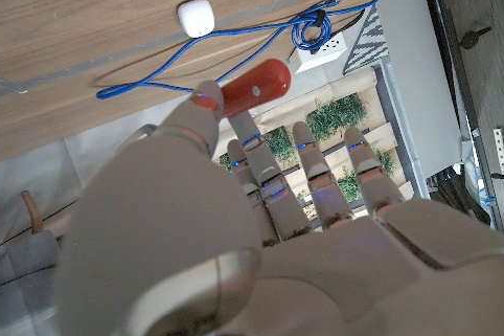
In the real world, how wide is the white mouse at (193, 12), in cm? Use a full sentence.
A gripper closing on the white mouse at (193, 12) needs an opening of about 4.5 cm.
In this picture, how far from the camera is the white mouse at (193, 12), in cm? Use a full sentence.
The white mouse at (193, 12) sits 30.6 cm from the camera.
